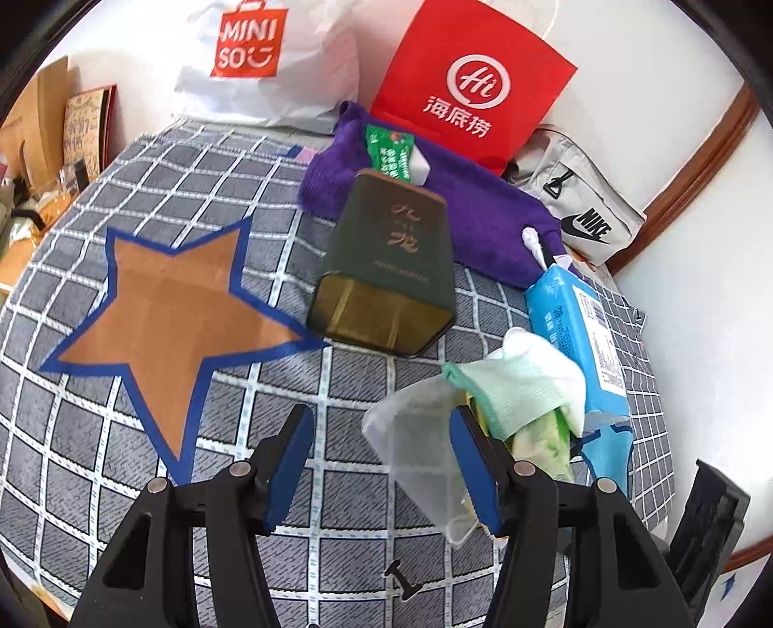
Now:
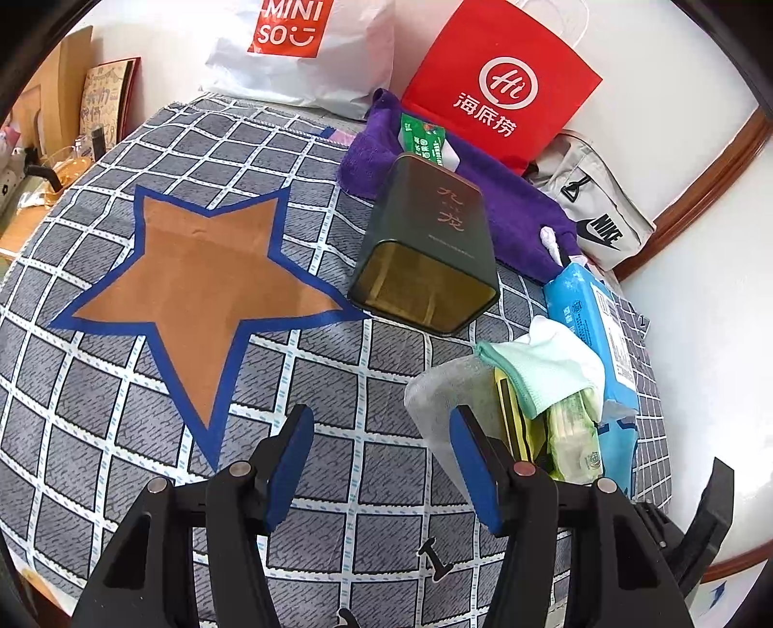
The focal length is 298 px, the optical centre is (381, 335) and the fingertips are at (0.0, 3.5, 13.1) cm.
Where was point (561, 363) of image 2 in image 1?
[533, 381]
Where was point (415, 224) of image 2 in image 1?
[363, 251]
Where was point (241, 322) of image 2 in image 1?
[204, 359]
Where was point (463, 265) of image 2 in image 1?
[414, 290]
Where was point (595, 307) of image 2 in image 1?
[577, 312]
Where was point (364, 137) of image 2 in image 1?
[321, 158]
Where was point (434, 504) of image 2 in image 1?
[398, 527]
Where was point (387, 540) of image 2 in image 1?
[351, 562]
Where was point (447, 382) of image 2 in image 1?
[410, 405]
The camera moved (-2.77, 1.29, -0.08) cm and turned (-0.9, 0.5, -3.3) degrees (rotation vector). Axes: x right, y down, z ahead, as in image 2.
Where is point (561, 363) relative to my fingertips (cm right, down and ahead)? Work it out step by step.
Match in image 1: (533, 381)
Lens distortion: too large to triangulate
Estimated depth ≈ 17.3 cm
Right of the camera ≈ 12.0 cm
Down from the camera ≈ 1.9 cm
From the fingertips = (right, down, depth) - fingertips = (12.0, 1.9, 17.3) - (0.0, 3.5, 13.1) = (12.0, -1.6, 4.2) cm
Would closing now pinch that exact spot? no
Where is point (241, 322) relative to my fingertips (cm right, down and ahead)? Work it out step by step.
Match in image 1: (204, 359)
Lens distortion: too large to triangulate
Estimated depth ≈ 15.1 cm
Right of the camera ≈ -7.7 cm
Down from the camera ≈ -0.7 cm
From the fingertips = (right, down, depth) - fingertips = (-7.7, -0.7, 15.1) - (0.0, 3.5, 13.1) = (-7.7, -4.2, 2.0) cm
Would closing now pinch that exact spot? no
